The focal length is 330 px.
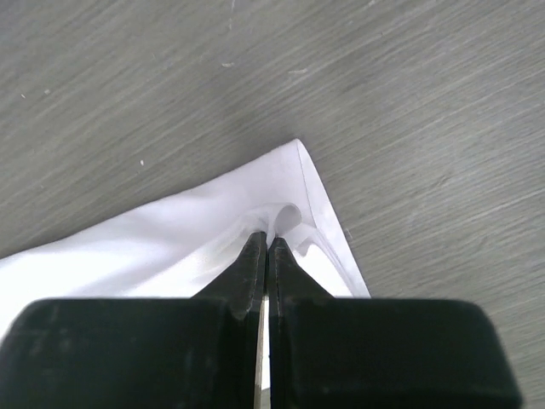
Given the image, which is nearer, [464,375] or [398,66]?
[464,375]

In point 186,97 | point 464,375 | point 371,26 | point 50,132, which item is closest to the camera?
point 464,375

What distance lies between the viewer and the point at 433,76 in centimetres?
20.6

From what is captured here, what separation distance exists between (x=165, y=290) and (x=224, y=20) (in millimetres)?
201

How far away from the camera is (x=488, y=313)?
8.99 inches

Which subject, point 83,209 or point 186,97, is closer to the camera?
point 186,97

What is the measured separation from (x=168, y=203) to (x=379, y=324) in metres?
0.234

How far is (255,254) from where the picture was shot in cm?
11.4

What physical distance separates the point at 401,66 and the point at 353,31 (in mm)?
37

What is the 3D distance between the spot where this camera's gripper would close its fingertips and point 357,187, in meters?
0.102

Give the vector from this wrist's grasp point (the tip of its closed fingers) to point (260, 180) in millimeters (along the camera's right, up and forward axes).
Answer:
(-7, 35, 85)

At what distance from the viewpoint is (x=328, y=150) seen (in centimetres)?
22.5

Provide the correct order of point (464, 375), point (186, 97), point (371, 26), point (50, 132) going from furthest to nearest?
1. point (50, 132)
2. point (186, 97)
3. point (371, 26)
4. point (464, 375)

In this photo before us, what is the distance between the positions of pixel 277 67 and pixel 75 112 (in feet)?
0.512

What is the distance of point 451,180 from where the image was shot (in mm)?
216

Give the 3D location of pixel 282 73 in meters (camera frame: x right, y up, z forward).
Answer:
(0.006, 0.086, 0.220)

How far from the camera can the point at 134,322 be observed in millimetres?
33

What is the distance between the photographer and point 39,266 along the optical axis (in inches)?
10.79

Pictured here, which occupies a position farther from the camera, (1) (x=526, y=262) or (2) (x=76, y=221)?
(2) (x=76, y=221)

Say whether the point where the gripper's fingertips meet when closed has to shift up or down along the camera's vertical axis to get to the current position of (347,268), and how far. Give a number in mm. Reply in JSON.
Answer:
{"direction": "down", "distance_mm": 28}

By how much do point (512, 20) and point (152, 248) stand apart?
28.0cm

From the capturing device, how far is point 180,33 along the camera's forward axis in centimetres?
22.5

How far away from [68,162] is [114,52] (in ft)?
0.301

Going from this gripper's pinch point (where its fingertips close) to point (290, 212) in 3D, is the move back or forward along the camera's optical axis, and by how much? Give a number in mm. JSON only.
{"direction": "forward", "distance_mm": 82}

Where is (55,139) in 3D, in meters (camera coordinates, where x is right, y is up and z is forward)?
(-0.169, 0.050, 0.256)

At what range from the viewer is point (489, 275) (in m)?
0.223

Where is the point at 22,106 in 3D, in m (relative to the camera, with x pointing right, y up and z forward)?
(-0.195, 0.075, 0.255)
